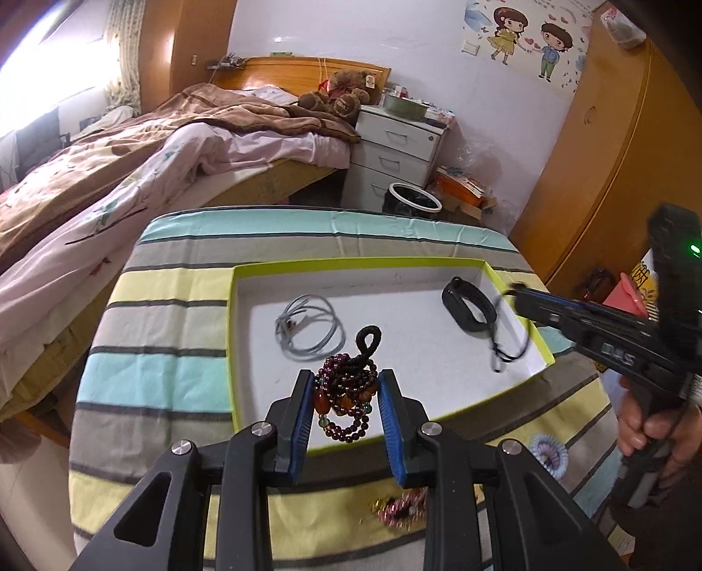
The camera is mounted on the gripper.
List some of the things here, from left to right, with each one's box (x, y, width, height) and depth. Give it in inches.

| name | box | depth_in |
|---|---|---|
| white shallow box | [227, 257, 327, 173] | 8.7 |
| grey cable | [275, 294, 71, 67] | 9.2 |
| brown teddy bear | [298, 70, 72, 55] | 37.2 |
| white drawer cabinet | [341, 106, 104, 106] | 42.3 |
| black trash bin | [382, 183, 61, 37] | 39.3 |
| black wristband | [442, 276, 55, 57] | 10.2 |
| spiral hair tie | [529, 434, 39, 48] | 6.2 |

